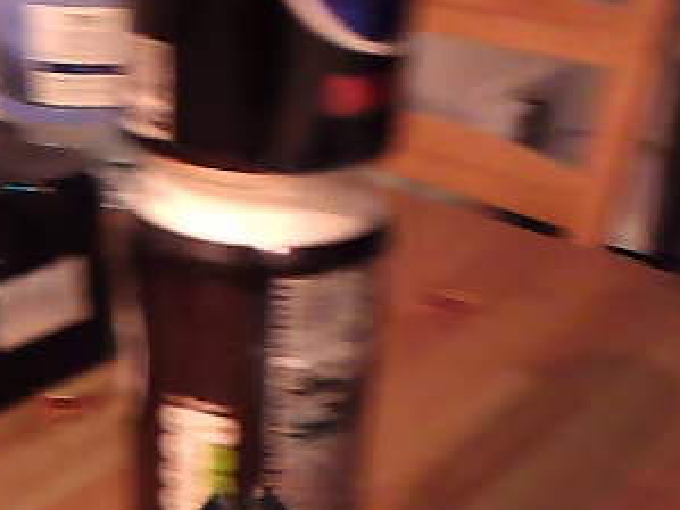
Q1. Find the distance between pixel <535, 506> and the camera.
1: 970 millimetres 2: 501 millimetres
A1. 2: 501 millimetres

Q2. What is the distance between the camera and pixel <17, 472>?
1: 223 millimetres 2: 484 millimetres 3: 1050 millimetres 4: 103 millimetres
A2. 2: 484 millimetres

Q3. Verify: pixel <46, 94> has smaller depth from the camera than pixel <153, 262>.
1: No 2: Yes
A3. 1: No

